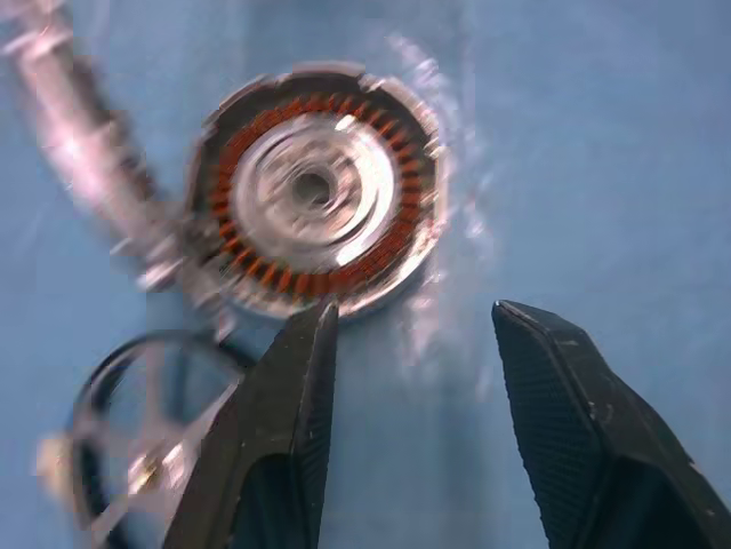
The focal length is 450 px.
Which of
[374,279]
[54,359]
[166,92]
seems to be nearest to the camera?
[374,279]

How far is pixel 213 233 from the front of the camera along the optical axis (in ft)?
0.509

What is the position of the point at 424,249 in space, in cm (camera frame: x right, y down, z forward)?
(1.9, -1.0, 15.6)

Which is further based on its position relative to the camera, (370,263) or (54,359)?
(54,359)

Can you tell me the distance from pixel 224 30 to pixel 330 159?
107mm

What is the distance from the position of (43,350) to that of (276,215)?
0.116 m

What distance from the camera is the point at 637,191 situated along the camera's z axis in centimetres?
18.2

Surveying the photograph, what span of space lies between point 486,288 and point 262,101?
4.40 inches

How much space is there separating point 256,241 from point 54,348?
103 mm

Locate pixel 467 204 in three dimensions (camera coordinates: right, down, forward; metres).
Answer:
(0.041, -0.031, 0.184)

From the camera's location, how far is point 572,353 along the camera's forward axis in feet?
0.239

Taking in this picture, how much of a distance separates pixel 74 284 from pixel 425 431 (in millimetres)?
158

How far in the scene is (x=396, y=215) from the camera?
6.13 inches

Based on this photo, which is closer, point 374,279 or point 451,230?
point 374,279

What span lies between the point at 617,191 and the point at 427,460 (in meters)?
0.132

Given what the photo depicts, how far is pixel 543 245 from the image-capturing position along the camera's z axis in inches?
7.05

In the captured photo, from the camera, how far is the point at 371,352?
0.563 feet

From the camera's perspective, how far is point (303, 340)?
0.080m

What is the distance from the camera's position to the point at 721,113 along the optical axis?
0.188 m

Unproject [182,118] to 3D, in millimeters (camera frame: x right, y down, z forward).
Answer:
(-85, -74, 201)

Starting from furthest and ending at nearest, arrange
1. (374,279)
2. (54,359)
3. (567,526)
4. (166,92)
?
(166,92), (54,359), (374,279), (567,526)

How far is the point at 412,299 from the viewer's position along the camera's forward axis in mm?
175
